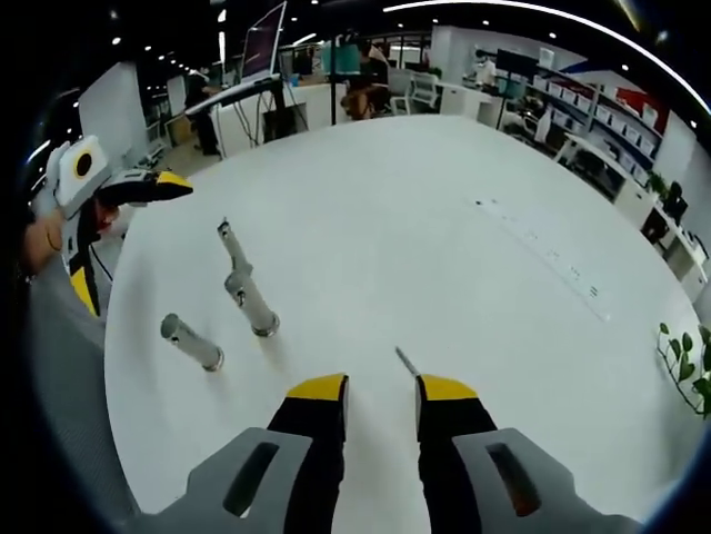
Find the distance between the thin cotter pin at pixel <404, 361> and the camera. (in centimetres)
It's about 17.4 cm away.
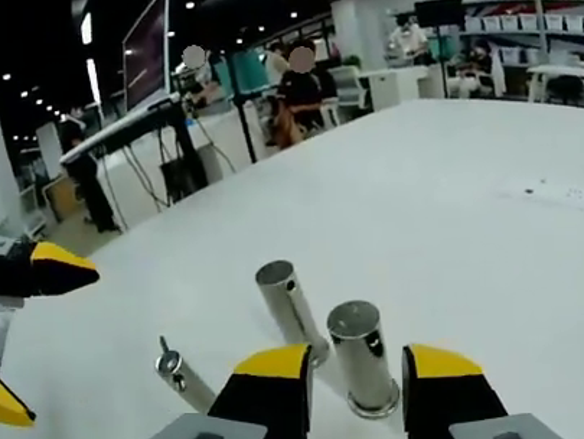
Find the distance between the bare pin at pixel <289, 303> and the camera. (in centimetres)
It's about 14.2 cm away.
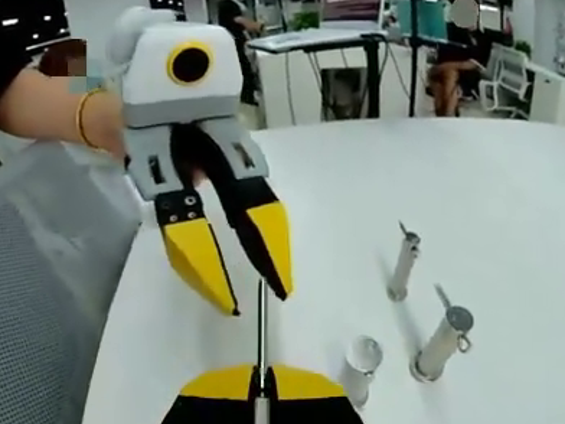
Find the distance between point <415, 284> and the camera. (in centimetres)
It's about 25.2 cm away.
